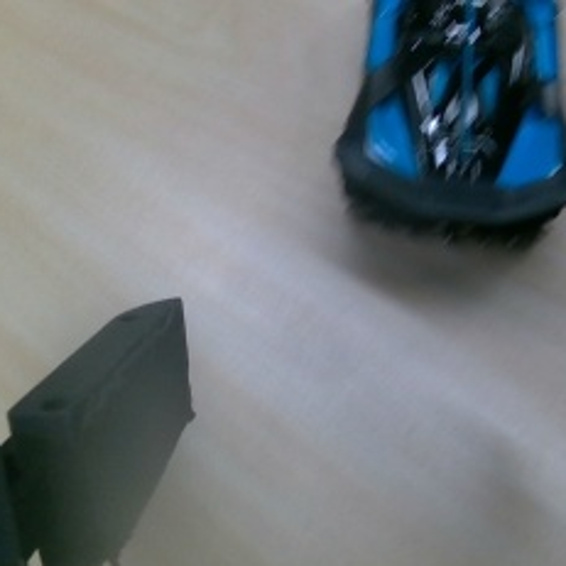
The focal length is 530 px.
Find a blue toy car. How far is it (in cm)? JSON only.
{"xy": [461, 165], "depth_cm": 14.4}
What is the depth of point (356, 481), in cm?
13.1
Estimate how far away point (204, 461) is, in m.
0.134
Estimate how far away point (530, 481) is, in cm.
12.9
